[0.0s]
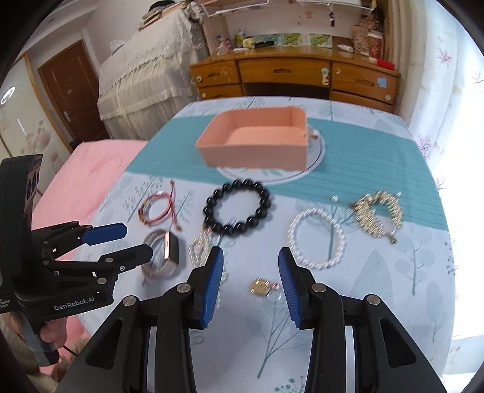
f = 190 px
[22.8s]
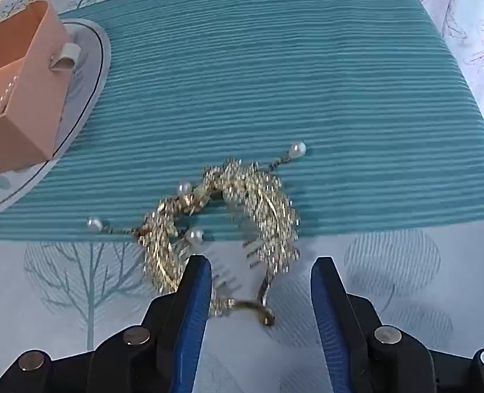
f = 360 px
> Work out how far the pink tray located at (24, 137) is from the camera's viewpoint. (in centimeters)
18.0
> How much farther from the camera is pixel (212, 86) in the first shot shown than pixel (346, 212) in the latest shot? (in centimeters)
79.7
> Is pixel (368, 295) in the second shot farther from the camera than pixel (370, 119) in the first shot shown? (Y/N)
N
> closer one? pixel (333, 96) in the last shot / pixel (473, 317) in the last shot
pixel (473, 317) in the last shot
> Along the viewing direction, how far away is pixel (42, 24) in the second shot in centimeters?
19.7
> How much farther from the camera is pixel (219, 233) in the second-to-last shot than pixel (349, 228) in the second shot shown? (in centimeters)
7.2
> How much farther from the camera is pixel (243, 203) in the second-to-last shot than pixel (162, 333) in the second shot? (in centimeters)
17.0
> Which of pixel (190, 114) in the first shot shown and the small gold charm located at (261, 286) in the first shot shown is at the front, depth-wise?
small gold charm located at (261, 286) in the first shot shown
